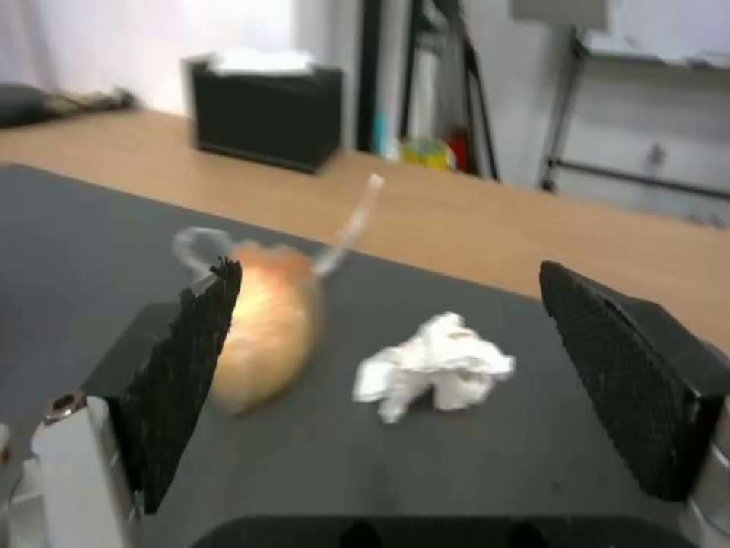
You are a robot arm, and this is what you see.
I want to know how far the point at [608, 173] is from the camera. It's 2.632 m away.
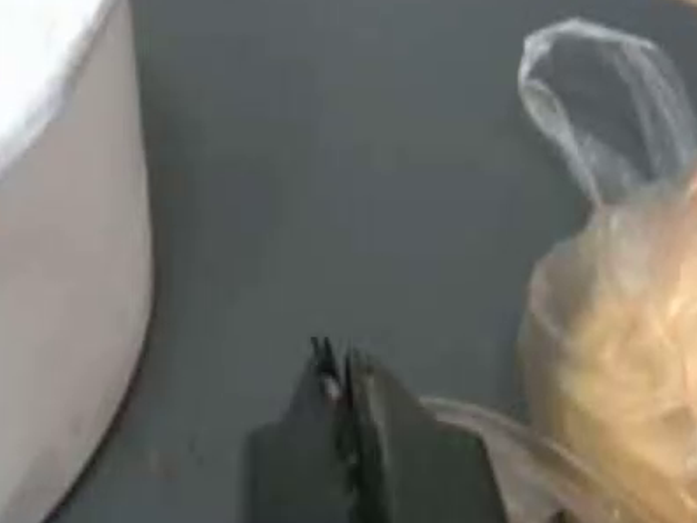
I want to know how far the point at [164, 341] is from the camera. It's 0.257 m away.
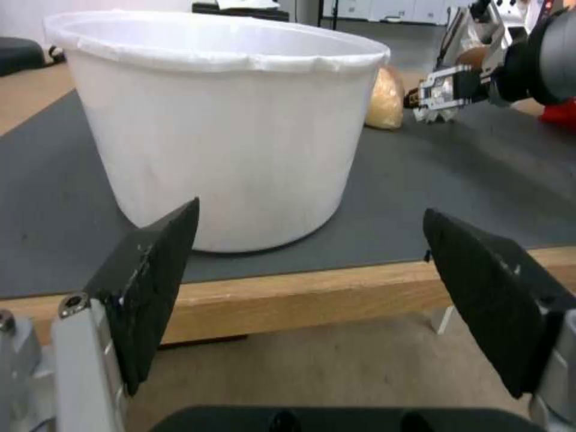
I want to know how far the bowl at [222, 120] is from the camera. It's 0.152 m away.
